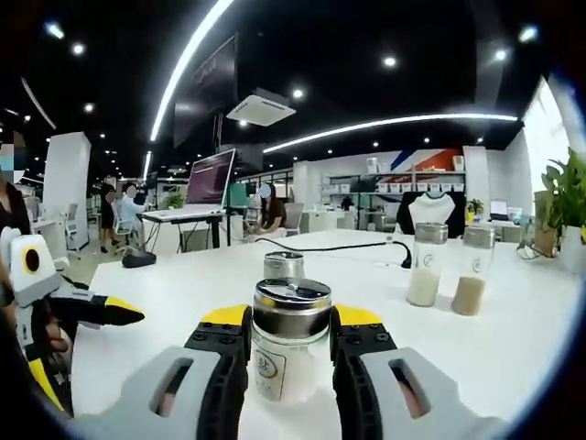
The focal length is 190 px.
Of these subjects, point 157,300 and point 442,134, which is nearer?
point 157,300

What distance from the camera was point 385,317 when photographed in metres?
0.209

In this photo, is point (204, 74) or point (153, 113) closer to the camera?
point (204, 74)

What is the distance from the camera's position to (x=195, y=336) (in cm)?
6.3

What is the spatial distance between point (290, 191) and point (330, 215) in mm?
2602

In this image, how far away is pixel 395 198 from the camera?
4.566 m

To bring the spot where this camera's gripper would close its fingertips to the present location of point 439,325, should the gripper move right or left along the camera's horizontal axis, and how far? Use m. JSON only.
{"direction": "right", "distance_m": 0.175}

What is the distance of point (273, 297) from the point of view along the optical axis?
0.093 m

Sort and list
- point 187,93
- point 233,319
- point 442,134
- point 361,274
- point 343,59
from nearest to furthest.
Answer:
point 233,319, point 361,274, point 187,93, point 343,59, point 442,134

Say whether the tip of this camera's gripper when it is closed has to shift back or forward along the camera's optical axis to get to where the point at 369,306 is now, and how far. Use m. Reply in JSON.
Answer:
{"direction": "forward", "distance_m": 0.118}

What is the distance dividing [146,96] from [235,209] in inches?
115.24

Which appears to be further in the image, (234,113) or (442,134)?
(442,134)

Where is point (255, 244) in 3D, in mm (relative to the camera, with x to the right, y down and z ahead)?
(-125, 86, 674)

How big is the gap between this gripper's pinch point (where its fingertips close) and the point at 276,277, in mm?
69

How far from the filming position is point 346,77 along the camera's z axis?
2.361 metres

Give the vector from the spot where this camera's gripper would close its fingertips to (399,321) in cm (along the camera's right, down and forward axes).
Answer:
(12.8, 7.5, 6.7)

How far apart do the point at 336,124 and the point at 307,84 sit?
1664 millimetres

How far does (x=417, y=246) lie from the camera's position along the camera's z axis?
232mm

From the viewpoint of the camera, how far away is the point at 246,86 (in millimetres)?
2651

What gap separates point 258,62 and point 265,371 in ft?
10.134

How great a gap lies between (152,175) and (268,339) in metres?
4.523

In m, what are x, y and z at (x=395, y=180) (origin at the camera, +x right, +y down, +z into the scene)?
(2.769, -1.060, 4.559)

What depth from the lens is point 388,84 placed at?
2332 mm

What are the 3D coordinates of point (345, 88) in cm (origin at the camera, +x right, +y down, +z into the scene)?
(93.8, -226.6, 268.2)

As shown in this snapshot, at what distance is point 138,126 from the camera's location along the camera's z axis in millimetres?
3101

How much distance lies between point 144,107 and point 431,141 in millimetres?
6768

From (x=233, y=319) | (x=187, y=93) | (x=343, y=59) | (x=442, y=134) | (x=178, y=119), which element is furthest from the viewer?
(x=442, y=134)
